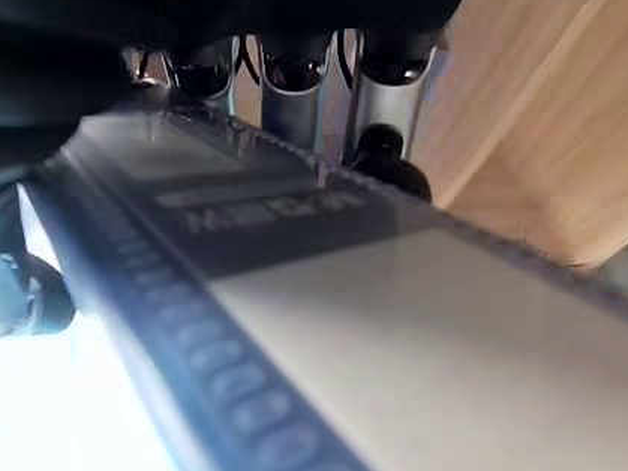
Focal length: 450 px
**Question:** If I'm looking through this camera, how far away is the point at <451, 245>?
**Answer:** approximately 7.7 cm

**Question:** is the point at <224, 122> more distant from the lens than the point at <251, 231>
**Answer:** yes

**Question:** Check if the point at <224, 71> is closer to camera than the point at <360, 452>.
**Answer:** no

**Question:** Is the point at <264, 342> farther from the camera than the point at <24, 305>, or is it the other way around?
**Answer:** the point at <24, 305>

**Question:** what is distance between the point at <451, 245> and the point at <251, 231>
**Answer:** approximately 3.2 cm

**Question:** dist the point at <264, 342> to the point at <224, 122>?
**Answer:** approximately 7.7 cm

